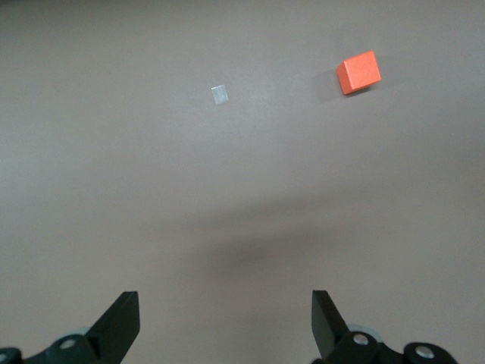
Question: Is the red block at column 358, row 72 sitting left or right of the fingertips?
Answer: Right for the red block at column 358, row 72.

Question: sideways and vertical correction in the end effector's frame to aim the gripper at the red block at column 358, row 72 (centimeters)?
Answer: The gripper should go 19.5 centimeters right and 21.9 centimeters up.

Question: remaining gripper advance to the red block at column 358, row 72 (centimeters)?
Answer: The red block at column 358, row 72: 33.5 centimeters.

